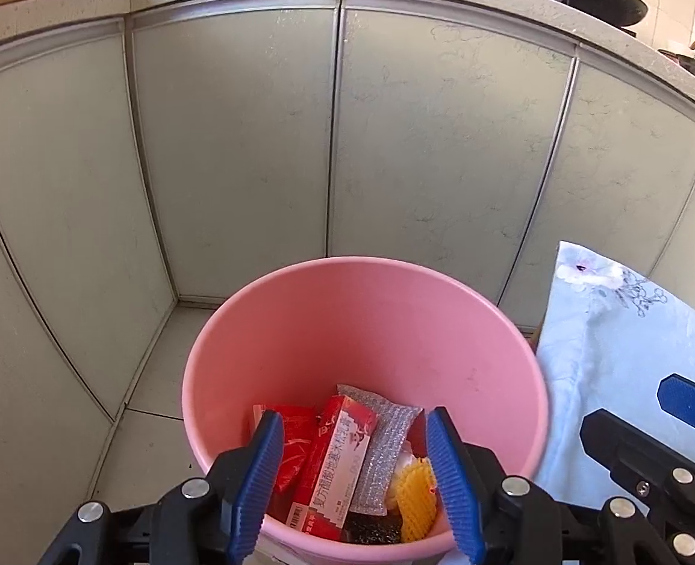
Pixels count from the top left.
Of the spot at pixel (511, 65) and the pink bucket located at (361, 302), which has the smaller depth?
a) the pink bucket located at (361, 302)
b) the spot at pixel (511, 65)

a

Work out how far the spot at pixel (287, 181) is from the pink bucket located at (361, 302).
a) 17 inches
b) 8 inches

a

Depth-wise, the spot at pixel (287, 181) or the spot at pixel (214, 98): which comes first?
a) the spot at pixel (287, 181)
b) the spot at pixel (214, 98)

b

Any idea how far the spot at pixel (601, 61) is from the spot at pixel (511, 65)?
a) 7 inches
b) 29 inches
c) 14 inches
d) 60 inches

a

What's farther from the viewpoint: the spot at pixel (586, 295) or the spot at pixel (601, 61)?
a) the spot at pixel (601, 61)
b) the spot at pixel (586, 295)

a

